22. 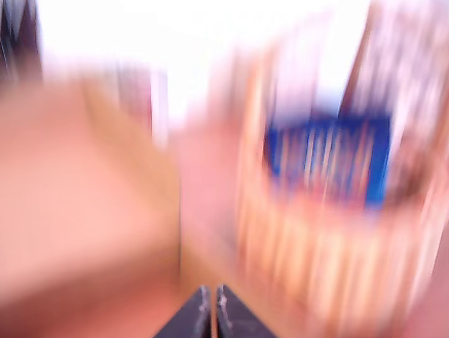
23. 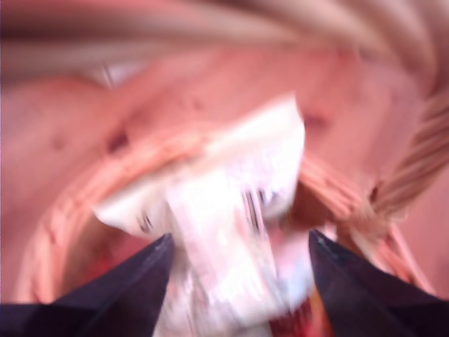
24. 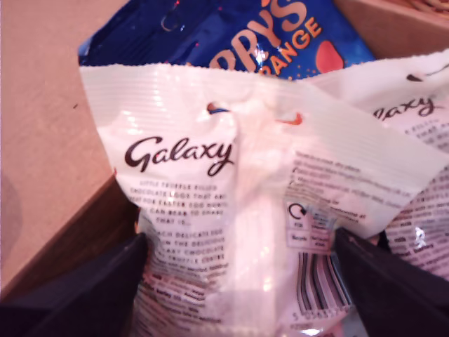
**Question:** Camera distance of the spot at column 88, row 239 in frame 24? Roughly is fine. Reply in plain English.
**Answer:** 0.14m, roughly.

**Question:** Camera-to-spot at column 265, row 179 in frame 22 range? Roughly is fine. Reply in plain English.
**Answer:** Approximately 0.39m.

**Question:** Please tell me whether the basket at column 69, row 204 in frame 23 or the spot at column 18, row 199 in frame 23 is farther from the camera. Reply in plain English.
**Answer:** The more distant is the spot at column 18, row 199 in frame 23.

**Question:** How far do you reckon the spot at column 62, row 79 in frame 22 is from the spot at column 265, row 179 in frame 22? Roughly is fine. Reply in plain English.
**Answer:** Around 0.27m, point to point.

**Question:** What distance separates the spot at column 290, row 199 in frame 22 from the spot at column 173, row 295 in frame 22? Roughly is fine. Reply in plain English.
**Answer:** About 0.12m.

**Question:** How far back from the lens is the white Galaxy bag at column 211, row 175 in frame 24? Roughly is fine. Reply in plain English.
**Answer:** About 0.11m.

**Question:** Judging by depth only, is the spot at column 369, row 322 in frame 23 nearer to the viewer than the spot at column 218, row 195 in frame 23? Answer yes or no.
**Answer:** yes

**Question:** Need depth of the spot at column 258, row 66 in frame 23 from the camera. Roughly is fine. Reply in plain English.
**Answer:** 0.45m or so.

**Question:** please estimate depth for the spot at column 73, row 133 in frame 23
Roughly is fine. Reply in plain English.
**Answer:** Close to 0.38m.

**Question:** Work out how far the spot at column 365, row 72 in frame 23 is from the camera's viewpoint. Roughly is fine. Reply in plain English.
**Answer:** That's 0.43m.

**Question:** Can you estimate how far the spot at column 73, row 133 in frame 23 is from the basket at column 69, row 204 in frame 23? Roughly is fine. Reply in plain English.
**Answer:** Estimated: 0.24m.

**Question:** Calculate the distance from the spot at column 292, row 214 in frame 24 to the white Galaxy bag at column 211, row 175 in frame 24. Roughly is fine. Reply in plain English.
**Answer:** Roughly 0.03m in a straight line.

